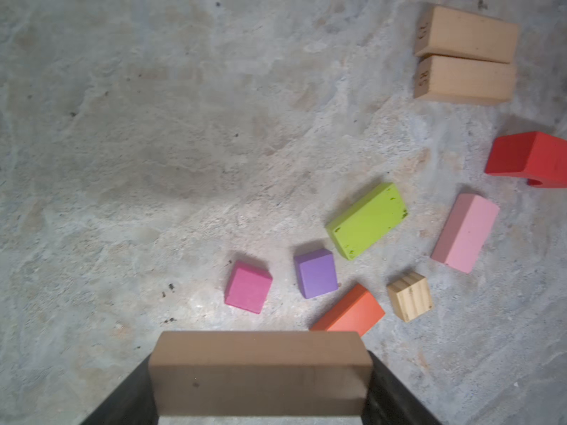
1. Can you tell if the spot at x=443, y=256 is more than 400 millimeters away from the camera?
no
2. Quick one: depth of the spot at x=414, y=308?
21.9 centimeters
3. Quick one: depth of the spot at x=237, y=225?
18.4 centimeters
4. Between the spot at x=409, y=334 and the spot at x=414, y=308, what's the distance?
3.9 centimeters
